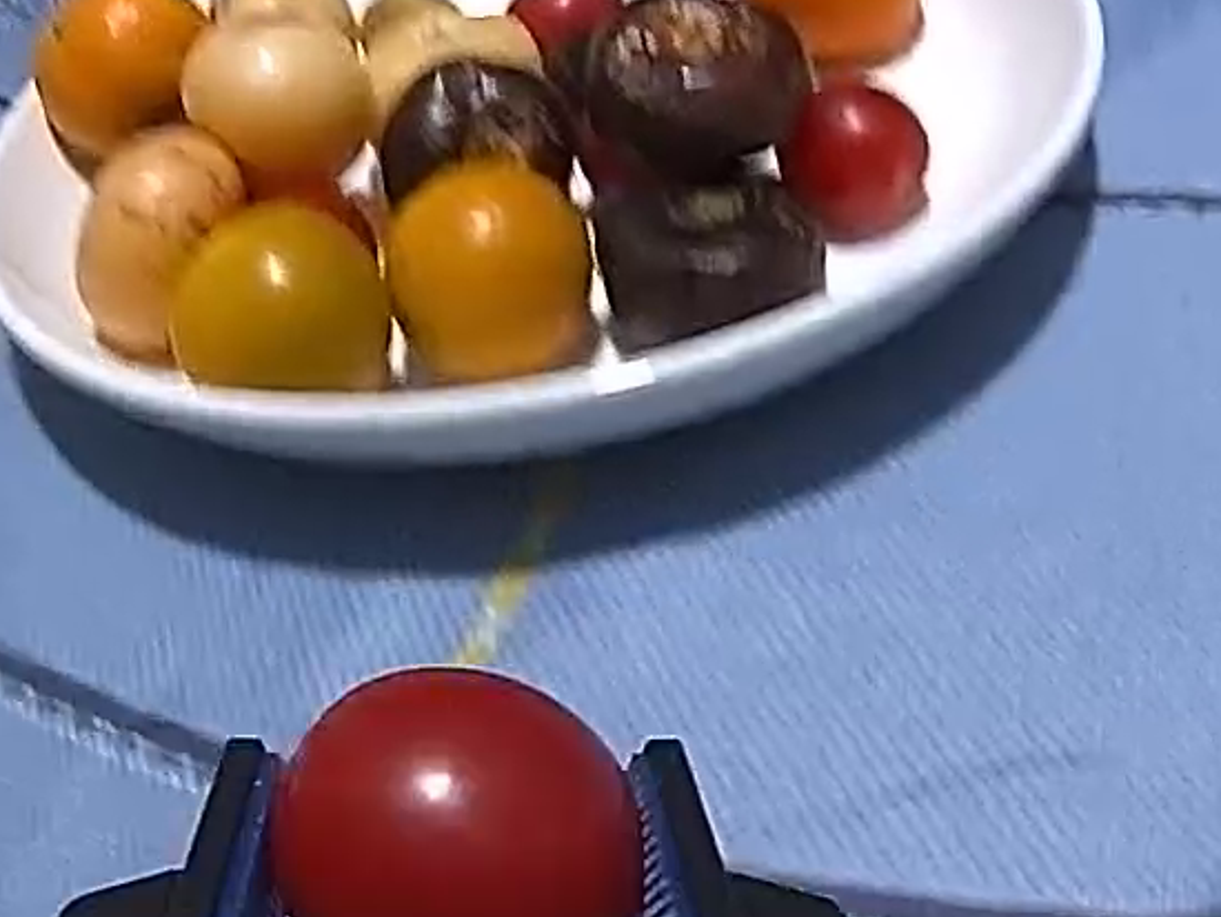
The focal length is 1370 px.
Comparing closeness to the camera, which of these claims is accurate: the small red tomato-like fruit @ (x=862, y=149) is nearer or the red cherry tomato @ (x=453, y=842) is nearer?
the red cherry tomato is nearer
Would `dist(the small red tomato-like fruit @ (x=862, y=149)) > dist(the red cherry tomato @ (x=453, y=842))` evaluate to true, with dist measured from the camera?
yes
With a gradient filter shading the upper part of the frame, which of the red cherry tomato @ (x=453, y=842) or the dark fruit @ (x=689, y=81) receives heavier shading?
the dark fruit
If x runs from the photo's left edge rightward, is the red cherry tomato @ (x=453, y=842)'s x minus the small red tomato-like fruit @ (x=862, y=149)'s x negative?
yes
If the red cherry tomato @ (x=453, y=842) is dragged toward the small red tomato-like fruit @ (x=862, y=149), which side of the red cherry tomato @ (x=453, y=842) trails, right or left?
left
